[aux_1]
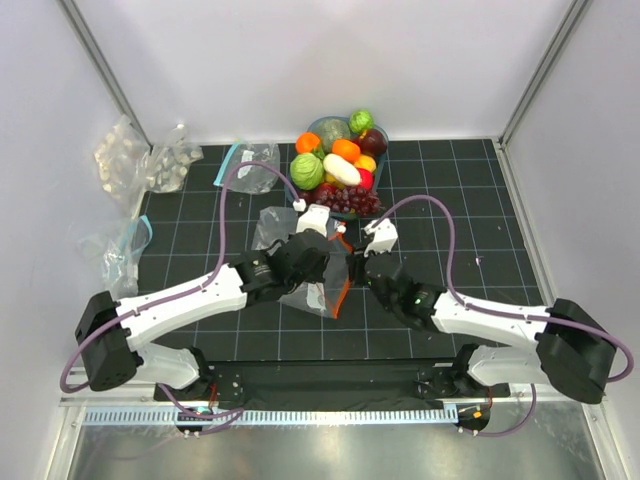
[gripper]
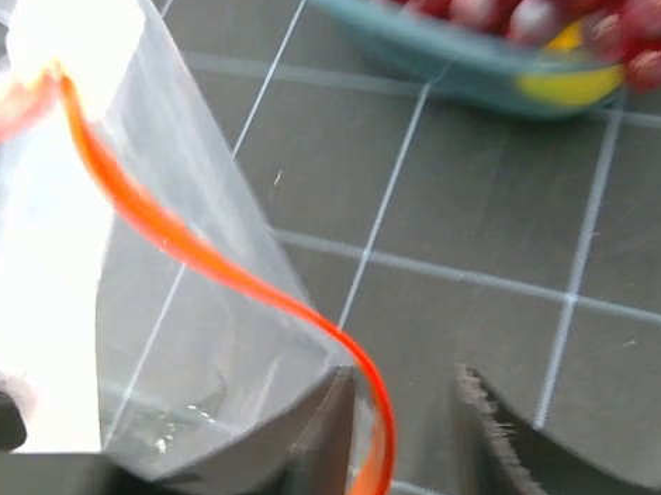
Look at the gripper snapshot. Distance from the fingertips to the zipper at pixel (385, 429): 119 millimetres.
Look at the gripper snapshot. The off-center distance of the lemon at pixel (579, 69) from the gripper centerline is 68 millimetres to the right.
